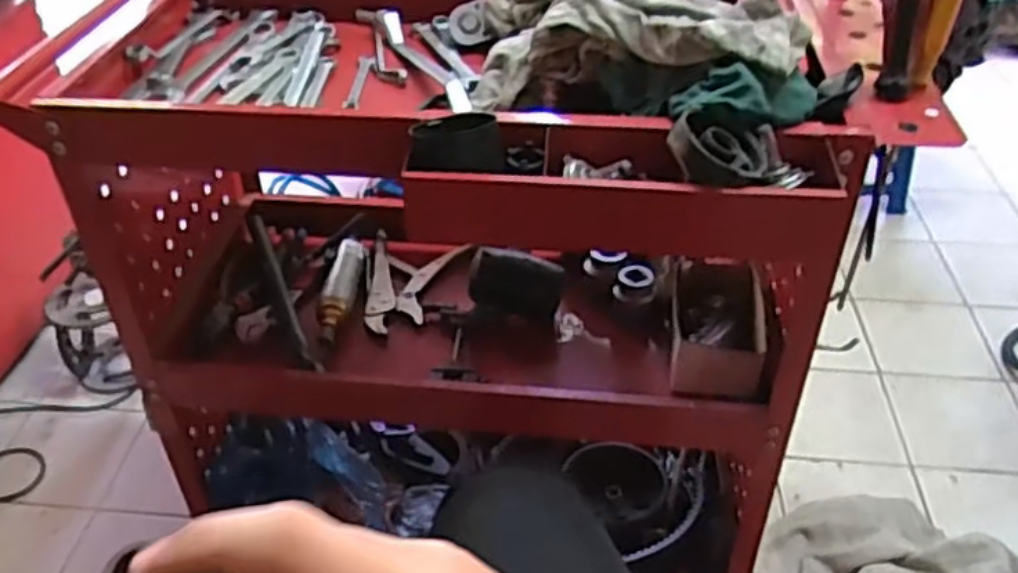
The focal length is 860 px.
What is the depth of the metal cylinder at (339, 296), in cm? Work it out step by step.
Edge pixels: (358, 240), (324, 342)
Real size parallel to the image plane ≈ 12.8 cm
Size in pixels = √((358 − 324)² + (342 − 240)²) = 108 px
Depth = focal length × real size / size in pixels = 860 × 12.8 / 108 = 101.9 cm
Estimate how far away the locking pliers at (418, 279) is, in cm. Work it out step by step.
Edge pixels: (372, 249), (474, 249)
Real size parallel to the image plane ≈ 12.4 cm
Size in pixels = 474 − 372 = 102 px
Depth = focal length × real size / size in pixels = 860 × 12.4 / 102 = 104.5 cm
